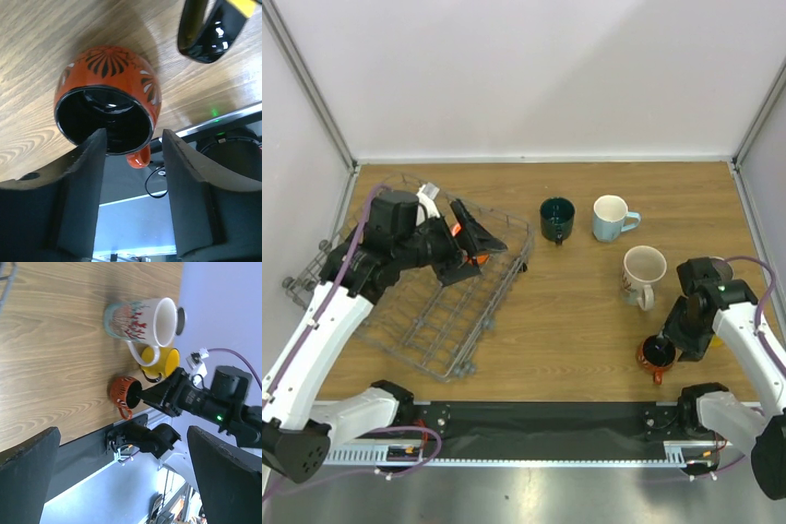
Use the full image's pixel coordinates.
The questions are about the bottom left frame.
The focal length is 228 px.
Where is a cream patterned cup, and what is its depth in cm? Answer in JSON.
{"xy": [141, 320], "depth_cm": 43.5}
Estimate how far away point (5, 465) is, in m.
0.085
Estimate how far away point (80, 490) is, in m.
0.581
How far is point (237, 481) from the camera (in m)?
0.083
